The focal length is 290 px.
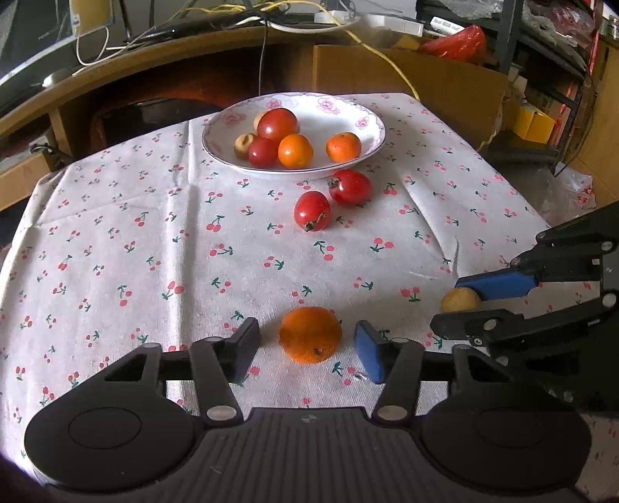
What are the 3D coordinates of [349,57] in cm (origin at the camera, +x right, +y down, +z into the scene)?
(6.0, -29.7, 34.5)

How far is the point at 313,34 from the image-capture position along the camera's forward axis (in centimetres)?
32.7

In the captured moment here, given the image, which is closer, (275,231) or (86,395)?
(86,395)

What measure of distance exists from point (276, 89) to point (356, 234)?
17.96 inches

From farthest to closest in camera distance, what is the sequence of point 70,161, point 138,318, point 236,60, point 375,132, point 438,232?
point 236,60, point 70,161, point 375,132, point 438,232, point 138,318

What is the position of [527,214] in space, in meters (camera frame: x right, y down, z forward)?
(0.226, -0.047, 0.233)

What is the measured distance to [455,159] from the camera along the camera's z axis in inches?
11.25

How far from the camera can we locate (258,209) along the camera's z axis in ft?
0.756

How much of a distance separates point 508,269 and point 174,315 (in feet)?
0.675

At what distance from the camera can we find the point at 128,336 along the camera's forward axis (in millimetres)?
157

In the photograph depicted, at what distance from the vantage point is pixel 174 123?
422 mm

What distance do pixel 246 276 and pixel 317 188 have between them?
0.347 feet

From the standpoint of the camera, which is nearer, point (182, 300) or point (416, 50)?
point (182, 300)

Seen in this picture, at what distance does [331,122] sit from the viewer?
308 millimetres

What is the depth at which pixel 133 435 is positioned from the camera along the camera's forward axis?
0.152ft

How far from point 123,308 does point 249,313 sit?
0.092 meters

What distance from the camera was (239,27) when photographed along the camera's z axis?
1.002 ft
